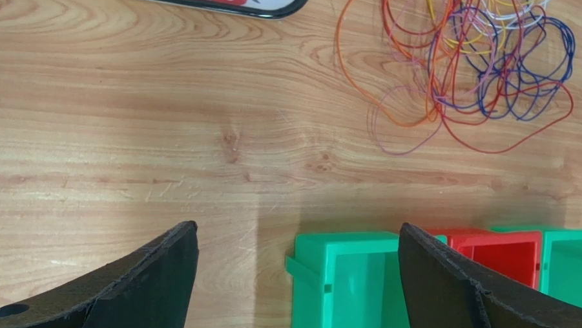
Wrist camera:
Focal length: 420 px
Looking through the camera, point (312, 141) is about thirty-nine centimetres away.
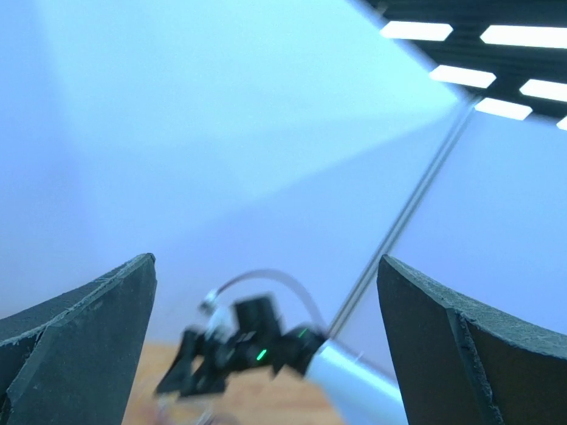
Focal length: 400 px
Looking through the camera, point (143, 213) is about eighty-three centimetres away.
